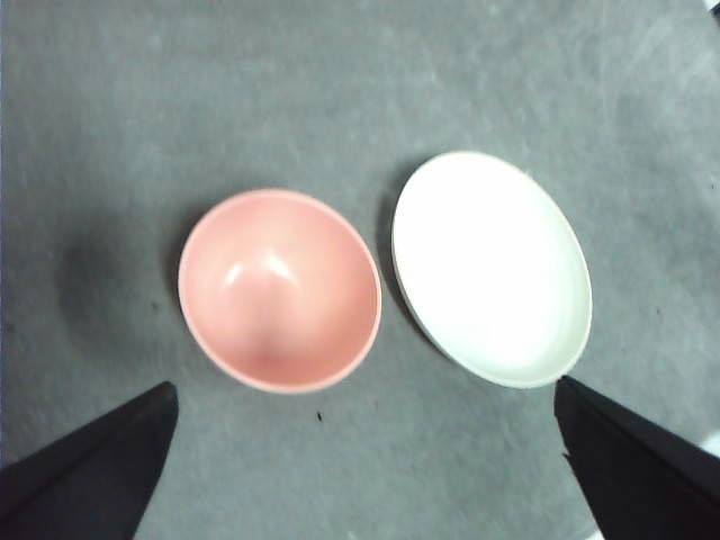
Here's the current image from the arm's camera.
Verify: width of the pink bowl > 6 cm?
Yes.
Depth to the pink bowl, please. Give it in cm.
34.9 cm.
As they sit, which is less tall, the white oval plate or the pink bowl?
The white oval plate.
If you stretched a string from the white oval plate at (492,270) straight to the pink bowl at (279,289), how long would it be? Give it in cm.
19.3 cm.
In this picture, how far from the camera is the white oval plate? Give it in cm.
44.3 cm.
